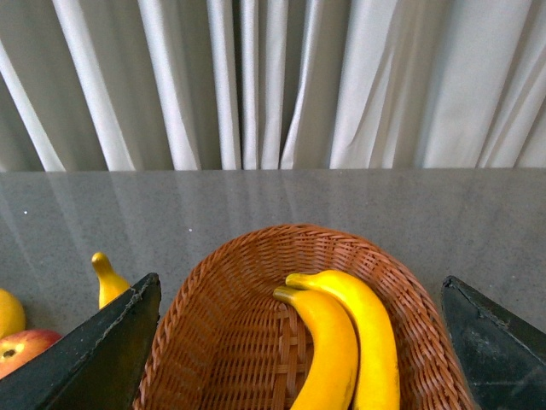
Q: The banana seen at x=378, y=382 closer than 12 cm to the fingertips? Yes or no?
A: No.
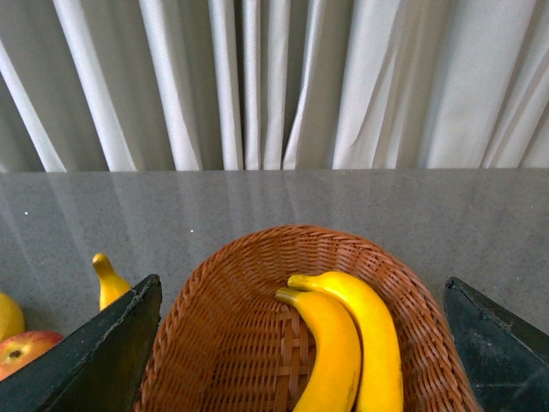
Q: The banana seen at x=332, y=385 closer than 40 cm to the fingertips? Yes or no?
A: Yes.
